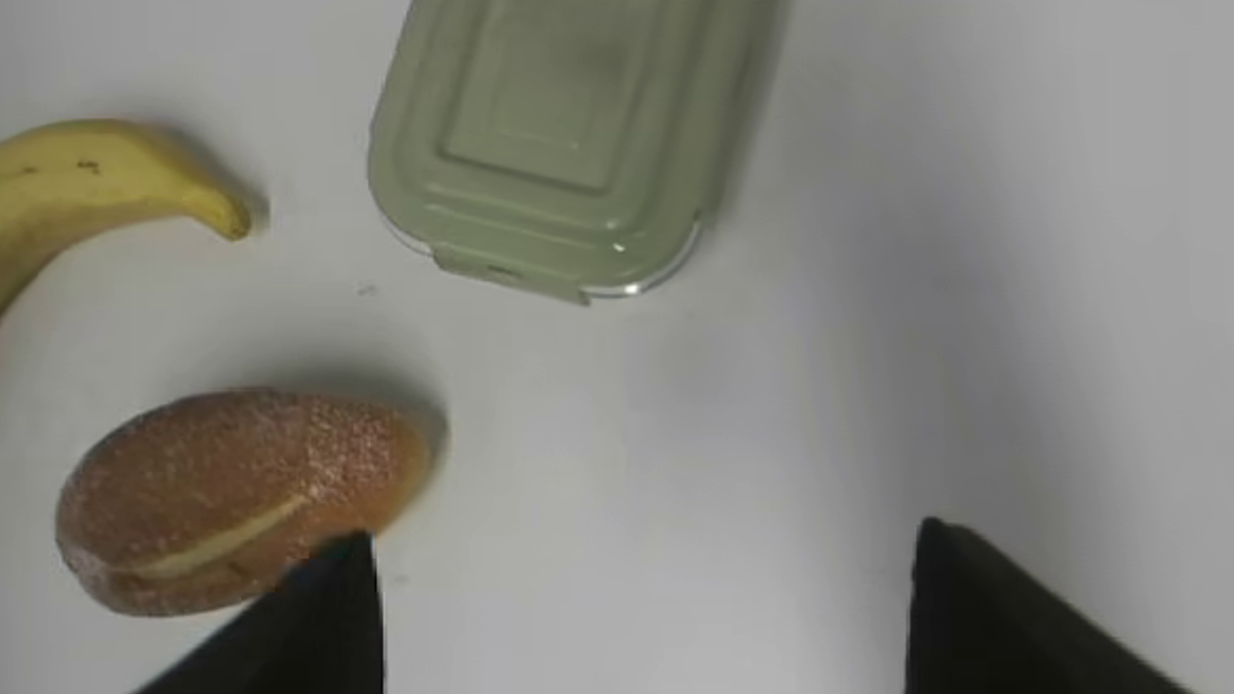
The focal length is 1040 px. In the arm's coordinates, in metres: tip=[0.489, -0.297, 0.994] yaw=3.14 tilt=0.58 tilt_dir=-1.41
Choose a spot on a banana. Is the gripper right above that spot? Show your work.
Banana: pixel (58, 185)
Going straight down, the gripper lands at: (700, 558)
Gap right in the picture ≈ -0.209 m
Gap up in the picture ≈ 0.125 m
Picture right, in the arm's axes = (cos(yaw), sin(yaw)) = (cos(3.14), sin(3.14)) = (-1.000, 0.002)
Picture up, in the arm's axes = (-sin(yaw), cos(yaw)) = (-0.002, -1.000)
Move = gap right × picture right + gap up × picture up = -0.209 × (-1.000, 0.002) + 0.125 × (-0.002, -1.000) = (0.209, -0.125) m
New position = tip + move = (0.489, -0.297) + (0.209, -0.125) = (0.698, -0.422) m
Distance to move = √(0.209² + (-0.125)²) = 0.244 m
Lined up (within 0.02 m)? 0.244 ≥ 0.02, so no
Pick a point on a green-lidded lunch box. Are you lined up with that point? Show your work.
Green-lidded lunch box: pixel (578, 62)
Going straight down, the gripper lands at: (700, 558)
Gap right in the picture ≈ -0.031 m
Gap up in the picture ≈ 0.142 m
Picture right, in the arm's axes = (cos(yaw), sin(yaw)) = (cos(3.14), sin(3.14)) = (-1.000, 0.002)
Picture up, in the arm's axes = (-sin(yaw), cos(yaw)) = (-0.002, -1.000)
Move = gap right × picture right + gap up × picture up = -0.031 × (-1.000, 0.002) + 0.142 × (-0.002, -1.000) = (0.031, -0.142) m
New position = tip + move = (0.489, -0.297) + (0.031, -0.142) = (0.520, -0.439) m
Distance to move = √(0.031² + (-0.142)²) = 0.145 m
Lined up (within 0.02 m)? 0.145 ≥ 0.02, so no
